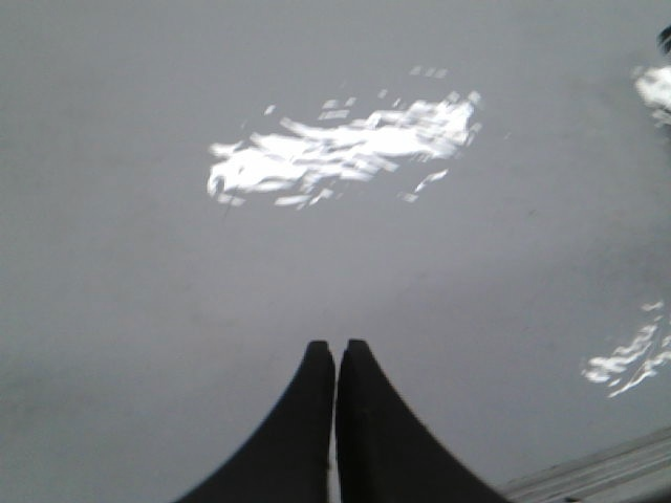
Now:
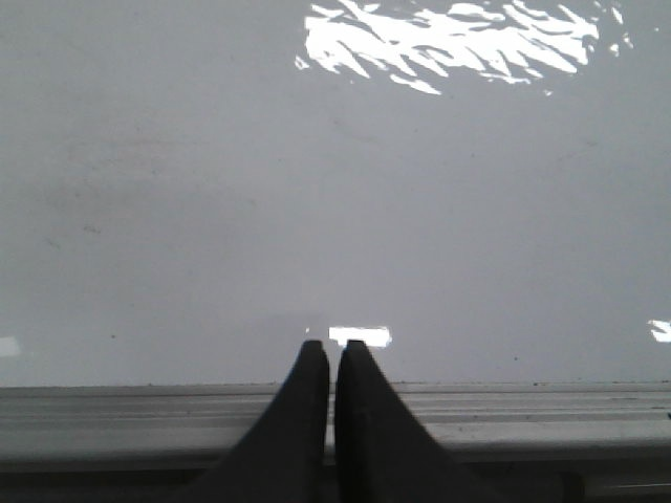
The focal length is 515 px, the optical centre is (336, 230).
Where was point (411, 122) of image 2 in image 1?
[261, 302]
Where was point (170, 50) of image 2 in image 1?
[23, 300]
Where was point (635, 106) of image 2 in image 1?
[445, 238]
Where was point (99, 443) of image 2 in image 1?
out of view
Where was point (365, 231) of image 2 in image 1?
[241, 415]
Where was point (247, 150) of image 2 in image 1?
[113, 371]
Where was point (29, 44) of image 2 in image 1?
out of view
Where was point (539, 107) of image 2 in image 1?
[366, 260]
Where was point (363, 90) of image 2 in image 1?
[211, 286]
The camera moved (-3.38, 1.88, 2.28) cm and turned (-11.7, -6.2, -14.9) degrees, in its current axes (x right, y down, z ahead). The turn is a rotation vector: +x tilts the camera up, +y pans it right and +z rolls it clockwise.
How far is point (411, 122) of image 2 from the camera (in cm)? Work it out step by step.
Same point in image 1: (261, 302)
Lens distortion: small
Without the rotation = (261, 302) rotated by (11.7, 6.2, 14.9) degrees = (315, 183)
Shift in x = 315 - 411 = -96 px
Pixels from centre = 315 - 336 = -21 px
Depth = (focal length * move right - pixels from centre * move ahead) / shift = (515 * (-3.38) - (-21) * 2.28) / (-96) = (-1740.7 - (-47.88)) / (-96) = -1692.82 / (-96) = 17.6 cm
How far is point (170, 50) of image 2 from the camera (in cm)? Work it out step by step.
Same point in image 1: (23, 300)
Lens distortion: small
Without the rotation = (23, 300) rotated by (11.7, 6.2, 14.9) degrees = (99, 123)
Shift in y = 123 - 50 = 73 px
Pixels from centre = 123 - 230 = -107 px
Depth = (focal length * move down - pixels from centre * move ahead) / shift = (515 * 1.88 - (-107) * 2.28) / 73 = (968.2 - (-243.96)) / 73 = 1212.16 / 73 = 16.6 cm
